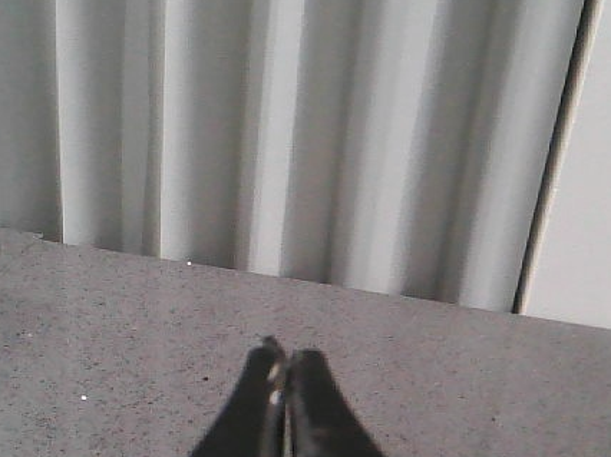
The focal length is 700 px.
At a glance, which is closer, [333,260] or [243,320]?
[243,320]

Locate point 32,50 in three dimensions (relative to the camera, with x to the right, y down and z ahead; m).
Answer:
(-0.310, -0.202, 0.788)

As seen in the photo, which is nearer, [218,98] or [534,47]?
[534,47]

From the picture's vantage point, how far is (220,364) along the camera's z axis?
65.4cm

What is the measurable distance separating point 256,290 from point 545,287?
1.041 feet

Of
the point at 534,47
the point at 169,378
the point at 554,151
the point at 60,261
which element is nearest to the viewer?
the point at 169,378

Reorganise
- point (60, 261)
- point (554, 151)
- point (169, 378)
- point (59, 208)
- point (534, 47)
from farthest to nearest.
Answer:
point (59, 208) > point (60, 261) > point (554, 151) > point (534, 47) > point (169, 378)

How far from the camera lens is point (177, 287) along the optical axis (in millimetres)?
777

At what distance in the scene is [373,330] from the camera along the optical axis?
2.399 feet

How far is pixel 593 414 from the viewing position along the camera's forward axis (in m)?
0.637

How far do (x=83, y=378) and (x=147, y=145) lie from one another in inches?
11.76

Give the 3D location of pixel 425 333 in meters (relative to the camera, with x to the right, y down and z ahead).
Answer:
(0.124, 0.108, 0.737)

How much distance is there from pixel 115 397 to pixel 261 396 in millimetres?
539

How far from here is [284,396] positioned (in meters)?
0.095

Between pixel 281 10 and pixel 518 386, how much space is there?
43.1 centimetres

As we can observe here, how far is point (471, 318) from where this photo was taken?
773 millimetres

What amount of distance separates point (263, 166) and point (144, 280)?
7.23 inches

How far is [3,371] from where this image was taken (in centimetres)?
61.3

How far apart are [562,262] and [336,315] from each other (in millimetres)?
248

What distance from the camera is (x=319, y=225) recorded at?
2.665 ft

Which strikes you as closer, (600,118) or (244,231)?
(600,118)

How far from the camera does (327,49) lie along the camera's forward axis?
2.367 ft

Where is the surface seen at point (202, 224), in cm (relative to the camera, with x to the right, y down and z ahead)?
(-12.0, -0.5, 81.9)
